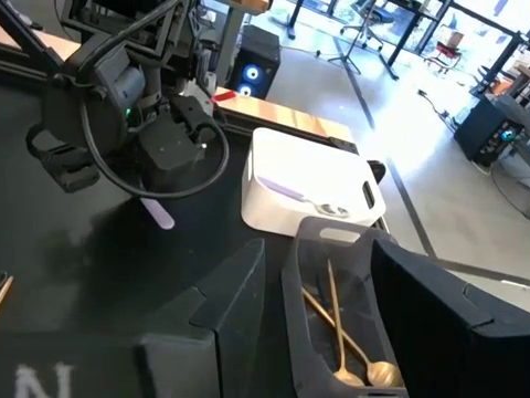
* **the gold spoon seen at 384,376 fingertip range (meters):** 0.335
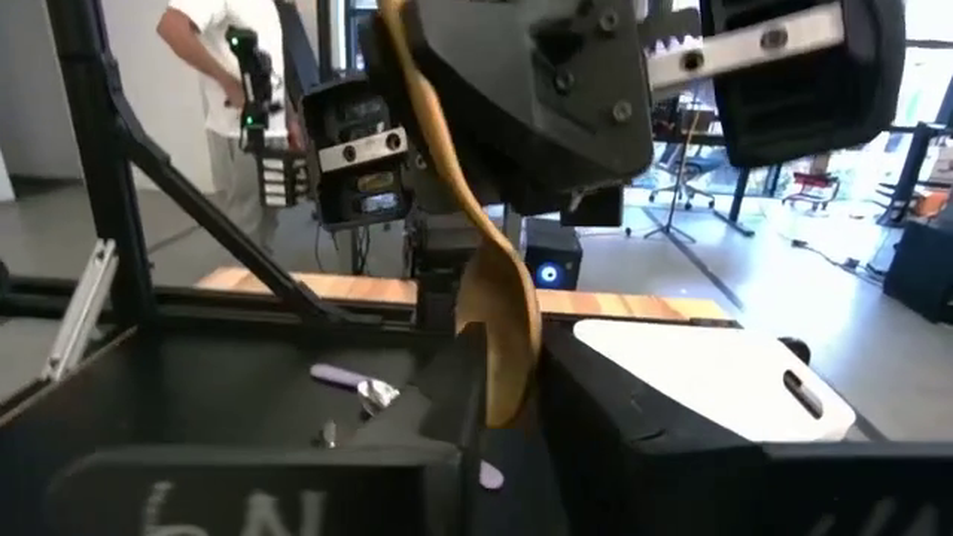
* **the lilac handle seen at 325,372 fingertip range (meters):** 0.429
